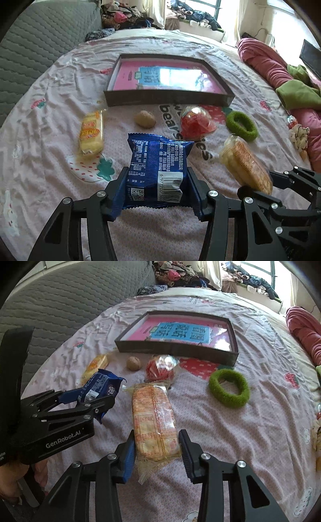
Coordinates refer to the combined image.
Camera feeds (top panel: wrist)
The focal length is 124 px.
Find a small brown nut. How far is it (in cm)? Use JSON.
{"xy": [144, 119], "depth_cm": 20.8}
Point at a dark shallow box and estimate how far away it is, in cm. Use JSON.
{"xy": [168, 98], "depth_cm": 25.1}
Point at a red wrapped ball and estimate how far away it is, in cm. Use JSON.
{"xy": [195, 123], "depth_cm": 16.8}
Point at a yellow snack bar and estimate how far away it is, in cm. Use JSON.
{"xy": [91, 134], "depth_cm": 16.4}
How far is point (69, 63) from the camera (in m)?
0.368
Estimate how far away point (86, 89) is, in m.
0.267
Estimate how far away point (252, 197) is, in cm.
8.9
